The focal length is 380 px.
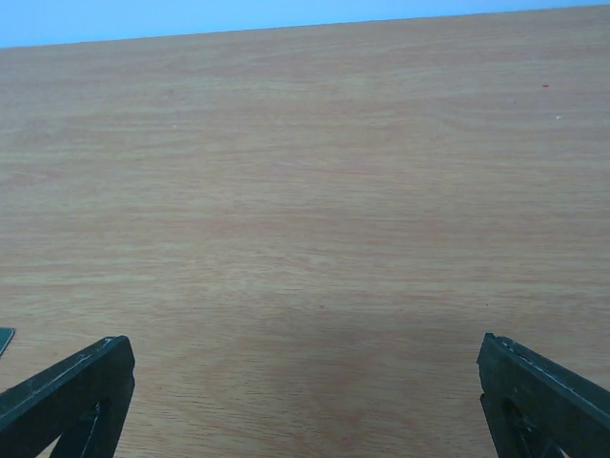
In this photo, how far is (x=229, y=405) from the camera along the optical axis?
0.502 feet

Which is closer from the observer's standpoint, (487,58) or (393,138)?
(393,138)

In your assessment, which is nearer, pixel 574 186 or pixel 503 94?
pixel 574 186

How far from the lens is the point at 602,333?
0.520 ft

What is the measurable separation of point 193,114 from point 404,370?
0.245 metres

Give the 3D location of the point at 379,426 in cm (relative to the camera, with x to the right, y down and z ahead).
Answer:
(3.0, 7.7, 14.3)

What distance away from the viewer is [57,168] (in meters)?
0.269

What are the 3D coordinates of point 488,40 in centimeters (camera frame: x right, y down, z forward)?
(16.8, -16.8, 33.5)

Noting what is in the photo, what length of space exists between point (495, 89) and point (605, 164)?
9.8cm

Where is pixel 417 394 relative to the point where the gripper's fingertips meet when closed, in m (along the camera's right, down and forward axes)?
(0.046, 0.034, 0.054)

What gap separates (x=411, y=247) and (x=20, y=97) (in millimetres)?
377

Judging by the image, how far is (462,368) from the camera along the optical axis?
0.506ft

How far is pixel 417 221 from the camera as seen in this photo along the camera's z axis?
0.207 meters

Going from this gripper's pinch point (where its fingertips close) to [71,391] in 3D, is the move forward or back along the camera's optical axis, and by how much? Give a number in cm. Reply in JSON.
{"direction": "back", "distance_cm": 2.4}

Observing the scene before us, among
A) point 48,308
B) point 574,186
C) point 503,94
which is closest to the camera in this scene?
point 48,308

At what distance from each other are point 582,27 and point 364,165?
0.894ft

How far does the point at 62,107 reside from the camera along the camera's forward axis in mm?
327

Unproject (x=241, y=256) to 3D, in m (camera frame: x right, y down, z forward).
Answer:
(-0.033, 0.016, 0.203)

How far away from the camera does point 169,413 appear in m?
0.153

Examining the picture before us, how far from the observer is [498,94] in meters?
0.279

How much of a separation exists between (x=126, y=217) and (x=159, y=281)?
59 mm

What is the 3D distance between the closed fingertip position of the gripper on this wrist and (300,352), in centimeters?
7.3

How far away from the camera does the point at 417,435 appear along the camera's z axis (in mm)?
140

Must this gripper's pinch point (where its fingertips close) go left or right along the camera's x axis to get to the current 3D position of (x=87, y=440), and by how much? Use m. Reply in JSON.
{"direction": "left", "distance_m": 0.047}

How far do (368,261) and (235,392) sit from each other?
88mm

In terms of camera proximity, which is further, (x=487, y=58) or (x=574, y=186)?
(x=487, y=58)

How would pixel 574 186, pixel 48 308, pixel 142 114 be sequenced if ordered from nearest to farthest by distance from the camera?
pixel 48 308 < pixel 574 186 < pixel 142 114
